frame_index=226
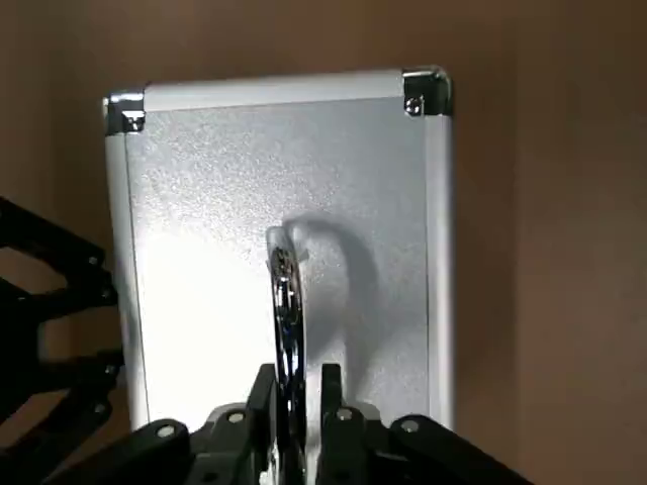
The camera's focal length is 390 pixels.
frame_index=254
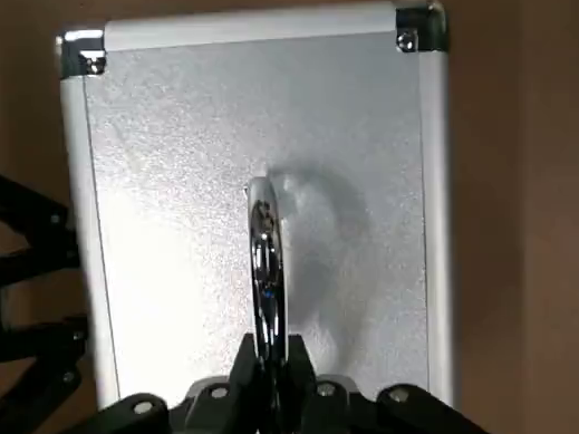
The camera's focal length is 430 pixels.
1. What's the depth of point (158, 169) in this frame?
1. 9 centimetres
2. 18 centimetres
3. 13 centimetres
2
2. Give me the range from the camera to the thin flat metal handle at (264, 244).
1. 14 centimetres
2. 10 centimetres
1
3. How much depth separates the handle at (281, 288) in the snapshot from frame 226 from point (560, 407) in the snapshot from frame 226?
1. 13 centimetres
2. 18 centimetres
2
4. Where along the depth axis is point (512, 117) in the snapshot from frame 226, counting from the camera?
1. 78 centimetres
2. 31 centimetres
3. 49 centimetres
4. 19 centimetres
2
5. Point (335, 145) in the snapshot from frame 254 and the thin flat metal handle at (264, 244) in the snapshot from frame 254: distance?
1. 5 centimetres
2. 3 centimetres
1
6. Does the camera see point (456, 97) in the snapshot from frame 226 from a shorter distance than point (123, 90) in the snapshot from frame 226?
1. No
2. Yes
1
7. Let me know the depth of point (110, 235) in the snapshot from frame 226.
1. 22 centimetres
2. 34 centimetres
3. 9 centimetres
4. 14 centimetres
2
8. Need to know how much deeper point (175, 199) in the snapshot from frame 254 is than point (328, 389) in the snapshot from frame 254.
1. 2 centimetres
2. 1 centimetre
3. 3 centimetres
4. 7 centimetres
4
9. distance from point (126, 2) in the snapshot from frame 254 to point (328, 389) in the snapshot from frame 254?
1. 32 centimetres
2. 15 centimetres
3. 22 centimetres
1
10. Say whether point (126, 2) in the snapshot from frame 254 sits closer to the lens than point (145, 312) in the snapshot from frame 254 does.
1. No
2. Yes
1
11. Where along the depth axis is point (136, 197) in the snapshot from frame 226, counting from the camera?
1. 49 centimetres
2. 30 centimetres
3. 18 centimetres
3
